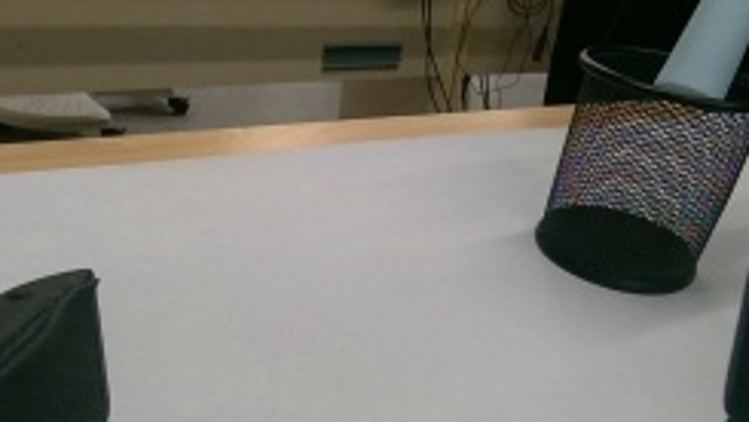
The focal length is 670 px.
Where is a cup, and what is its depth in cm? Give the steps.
Pixel: (658, 139)
Opposite edges: (621, 288), (674, 90)
Size in the image = sqrt((674 - 621)**2 + (288 - 90)**2) = 205 px
True size ~ 9.4 cm
Distance from the camera = focal length * true size / size in the image = 670 * 9.4 / 205 = 30.7 cm
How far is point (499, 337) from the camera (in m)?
0.275
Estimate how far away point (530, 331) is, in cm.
28.1
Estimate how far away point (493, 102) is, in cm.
176.5
